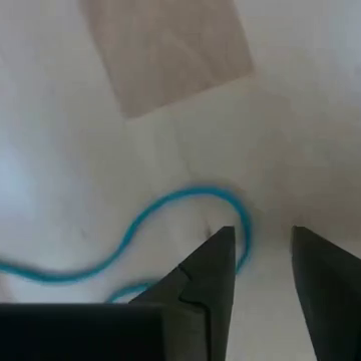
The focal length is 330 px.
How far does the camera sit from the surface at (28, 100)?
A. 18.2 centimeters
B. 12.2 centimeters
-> B
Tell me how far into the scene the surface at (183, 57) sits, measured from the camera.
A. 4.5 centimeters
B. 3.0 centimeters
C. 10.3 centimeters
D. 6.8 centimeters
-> C
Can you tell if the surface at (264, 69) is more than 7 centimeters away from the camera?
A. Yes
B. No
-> A
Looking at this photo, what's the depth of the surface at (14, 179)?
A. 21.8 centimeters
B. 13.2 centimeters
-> B
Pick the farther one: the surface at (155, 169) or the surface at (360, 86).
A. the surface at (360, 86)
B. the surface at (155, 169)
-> B
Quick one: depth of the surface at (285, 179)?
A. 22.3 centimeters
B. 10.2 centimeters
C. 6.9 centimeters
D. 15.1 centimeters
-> B
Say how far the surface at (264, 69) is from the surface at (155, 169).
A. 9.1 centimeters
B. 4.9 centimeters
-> B
